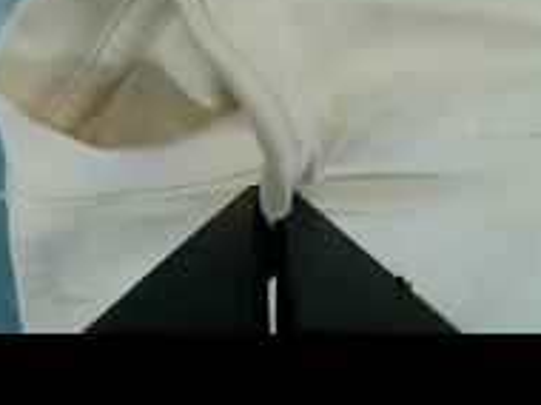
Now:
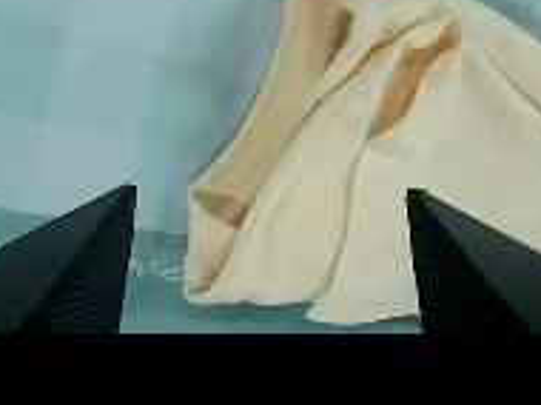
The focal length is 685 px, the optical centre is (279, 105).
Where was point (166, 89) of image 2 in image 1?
out of view
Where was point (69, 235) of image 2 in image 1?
on the gripper
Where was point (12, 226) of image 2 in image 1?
out of view
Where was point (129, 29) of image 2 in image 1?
out of view
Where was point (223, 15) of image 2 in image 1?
out of view
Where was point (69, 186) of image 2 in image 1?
out of view
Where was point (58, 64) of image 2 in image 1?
out of view
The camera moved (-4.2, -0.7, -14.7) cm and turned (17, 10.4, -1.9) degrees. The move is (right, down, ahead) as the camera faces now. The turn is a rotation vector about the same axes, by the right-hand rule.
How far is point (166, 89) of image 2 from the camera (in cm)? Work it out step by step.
Match in image 1: out of view, so can't triangulate
Depth by eye ≈ 27.6 cm
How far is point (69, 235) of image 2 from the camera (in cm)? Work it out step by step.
Match in image 1: it moves with the camera, so can't triangulate
Depth by eye ≈ 10.0 cm
